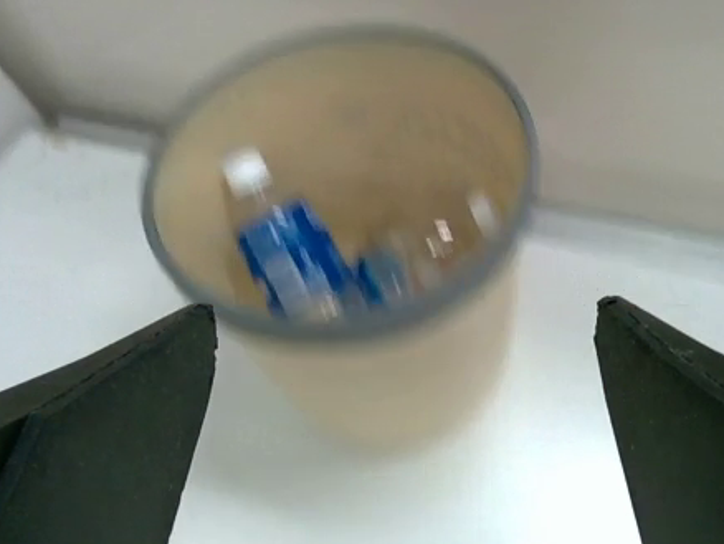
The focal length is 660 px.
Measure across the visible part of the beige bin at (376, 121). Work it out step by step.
Actual size ≈ 22.1 cm
Edge pixels: (245, 344), (508, 81)
Size in the image = √((508 - 245)² + (344 - 81)²) = 372 px
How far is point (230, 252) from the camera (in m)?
0.454
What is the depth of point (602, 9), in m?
0.481
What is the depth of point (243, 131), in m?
0.464
